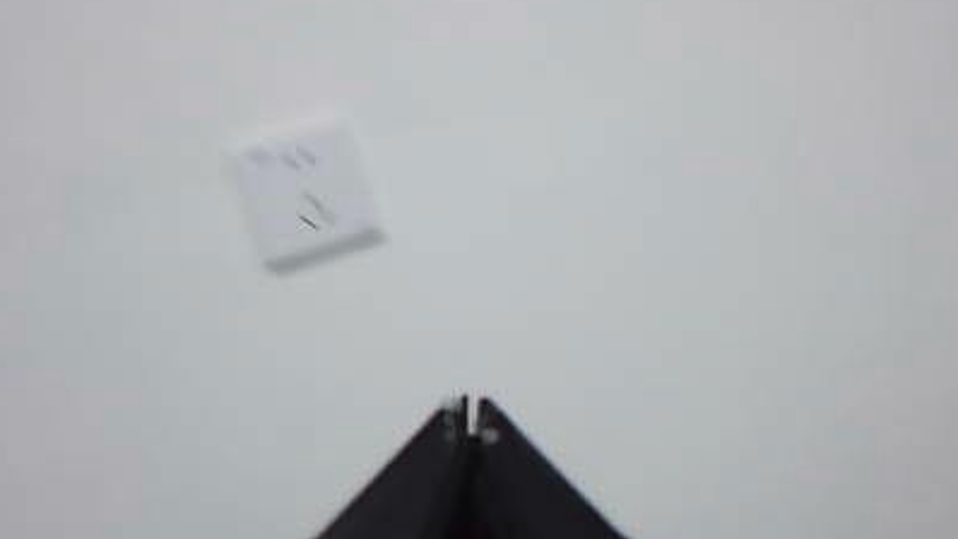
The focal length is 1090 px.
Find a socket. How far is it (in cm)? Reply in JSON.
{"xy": [306, 193], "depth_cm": 76.3}
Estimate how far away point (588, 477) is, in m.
0.83
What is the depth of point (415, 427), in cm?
79.4
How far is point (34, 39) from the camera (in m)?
0.74
